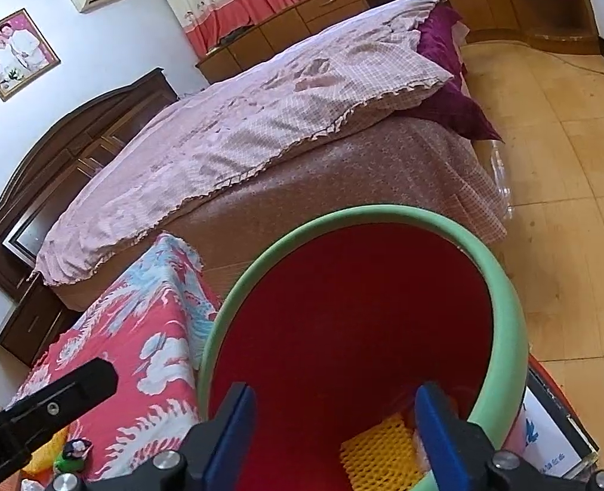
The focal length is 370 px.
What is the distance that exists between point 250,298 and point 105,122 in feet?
8.685

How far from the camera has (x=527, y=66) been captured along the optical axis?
1560 millimetres

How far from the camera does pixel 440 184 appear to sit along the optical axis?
0.595 metres

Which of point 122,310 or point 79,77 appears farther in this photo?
point 79,77

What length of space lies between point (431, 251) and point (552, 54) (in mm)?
2183

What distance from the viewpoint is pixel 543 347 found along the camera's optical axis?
0.596 meters

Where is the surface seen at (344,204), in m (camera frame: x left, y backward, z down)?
(-0.076, -0.664, -0.075)

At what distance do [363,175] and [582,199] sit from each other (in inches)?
27.01

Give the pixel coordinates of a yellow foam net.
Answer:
(380, 460)

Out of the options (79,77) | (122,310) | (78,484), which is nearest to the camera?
(78,484)

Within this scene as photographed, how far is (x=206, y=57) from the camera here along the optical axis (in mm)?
3116

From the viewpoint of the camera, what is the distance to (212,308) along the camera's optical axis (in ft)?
1.317

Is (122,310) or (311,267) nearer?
(311,267)

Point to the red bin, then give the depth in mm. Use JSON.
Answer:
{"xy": [350, 313], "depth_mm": 338}

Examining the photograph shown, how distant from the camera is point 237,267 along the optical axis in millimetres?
865

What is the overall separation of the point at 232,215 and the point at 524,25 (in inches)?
89.34

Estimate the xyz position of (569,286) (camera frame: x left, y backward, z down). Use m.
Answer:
(-0.590, -0.651, 0.071)

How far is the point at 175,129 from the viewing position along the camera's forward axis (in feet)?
6.206

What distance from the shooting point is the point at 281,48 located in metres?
2.846
